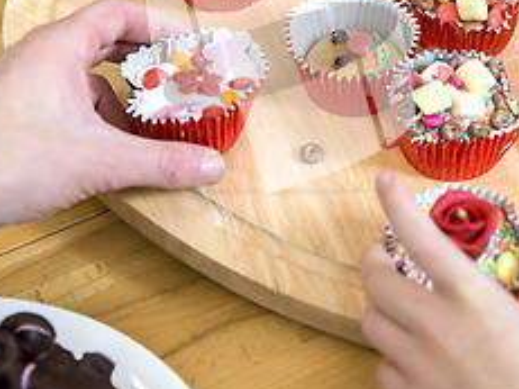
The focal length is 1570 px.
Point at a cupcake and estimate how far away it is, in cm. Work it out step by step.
Pixel: (194, 86)
Edges: (129, 104), (266, 68)
Apparent span = √((266 − 129)² + (104 − 68)²) = 142 px
Real span ≈ 6.2 cm
Depth = focal length × real span / apparent span = 1570 × 6.2 / 142 = 68.5 cm
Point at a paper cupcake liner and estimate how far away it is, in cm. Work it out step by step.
Pixel: (198, 127)
Edges: (126, 57), (241, 131)
Apparent span = √((241 − 126)² + (131 − 57)²) = 137 px
Real span ≈ 5.9 cm
Depth = focal length × real span / apparent span = 1570 × 5.9 / 137 = 67.6 cm
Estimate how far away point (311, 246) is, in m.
0.656
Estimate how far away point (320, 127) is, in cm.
70.5
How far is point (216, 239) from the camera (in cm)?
65.5
